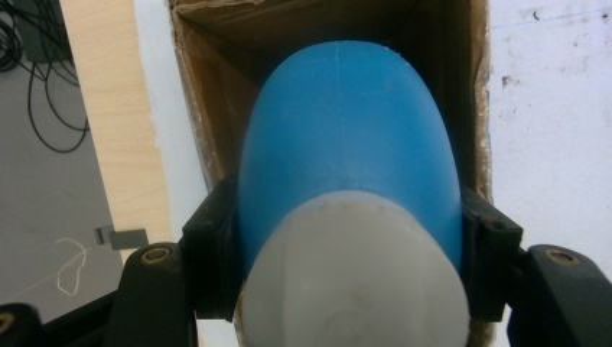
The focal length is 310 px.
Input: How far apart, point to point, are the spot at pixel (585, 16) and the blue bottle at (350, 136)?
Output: approx 27.1cm
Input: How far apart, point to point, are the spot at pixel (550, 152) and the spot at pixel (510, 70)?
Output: approx 7.4cm
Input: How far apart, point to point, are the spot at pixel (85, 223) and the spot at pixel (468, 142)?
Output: approx 133.8cm
